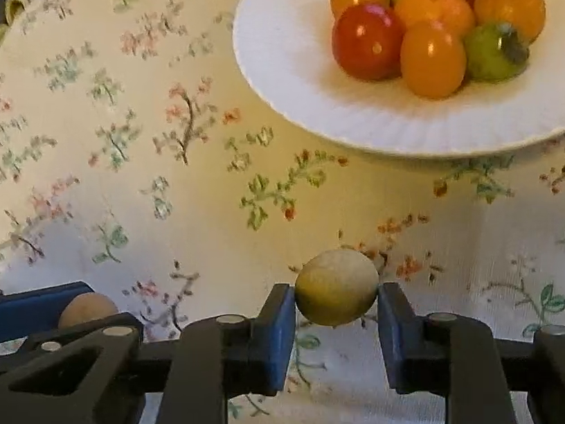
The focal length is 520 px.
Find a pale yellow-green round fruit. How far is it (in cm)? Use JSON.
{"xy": [337, 285], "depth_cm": 13.7}
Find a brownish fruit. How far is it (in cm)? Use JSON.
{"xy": [84, 310], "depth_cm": 18.5}
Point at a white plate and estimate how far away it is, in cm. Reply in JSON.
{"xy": [283, 94], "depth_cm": 22.3}
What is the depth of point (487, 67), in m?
0.22
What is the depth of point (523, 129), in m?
0.19
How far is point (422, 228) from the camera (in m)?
0.21
